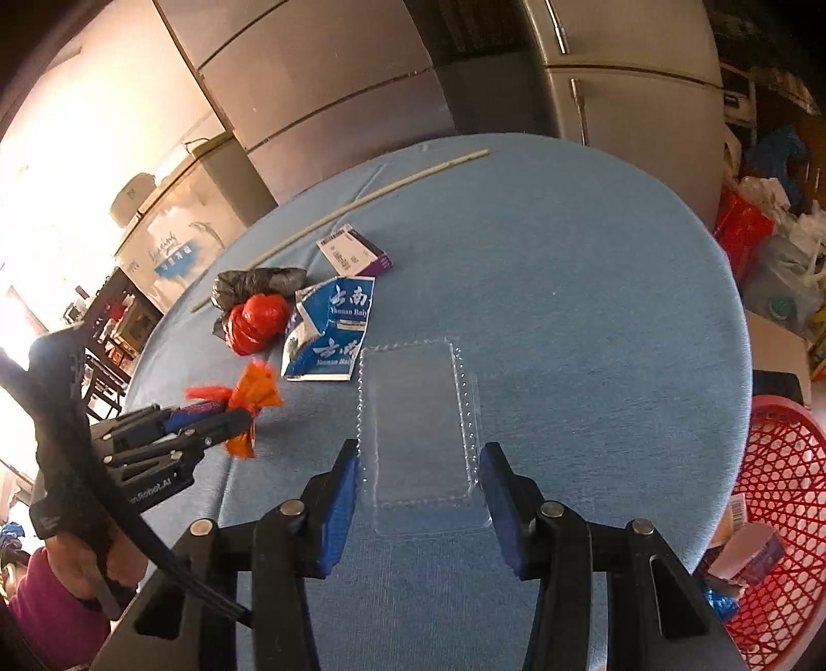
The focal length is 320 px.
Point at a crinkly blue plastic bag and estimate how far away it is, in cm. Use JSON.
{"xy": [328, 322], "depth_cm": 23.1}
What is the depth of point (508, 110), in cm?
98.2
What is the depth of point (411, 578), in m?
0.136
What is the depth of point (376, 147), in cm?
65.9
